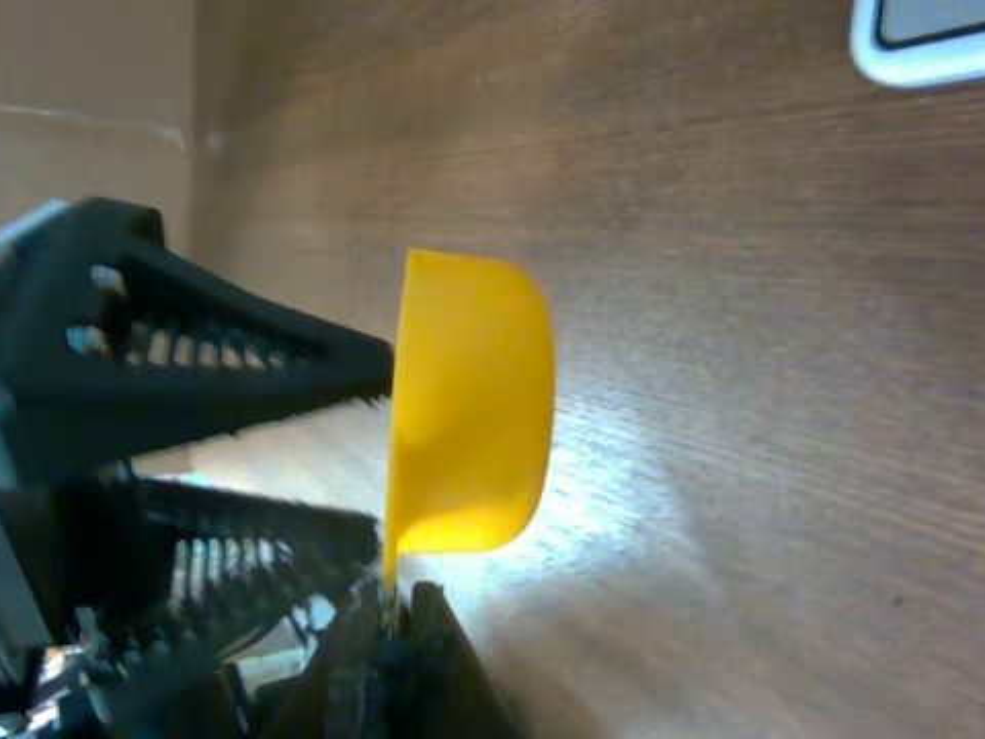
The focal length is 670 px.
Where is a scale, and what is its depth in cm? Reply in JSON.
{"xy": [928, 42], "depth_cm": 14.5}
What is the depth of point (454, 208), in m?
0.33
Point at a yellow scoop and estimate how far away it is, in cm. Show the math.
Position in the image: (477, 352)
Endpoints: (393, 419), (551, 428)
Span in pixels = √((551 - 393)² + (428 - 419)²) = 158 px
Actual span ≈ 2.4 cm
Depth = focal length × actual span / span in pixels = 670 × 2.4 / 158 = 10.2 cm
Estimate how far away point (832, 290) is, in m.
0.18
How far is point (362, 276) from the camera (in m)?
0.41
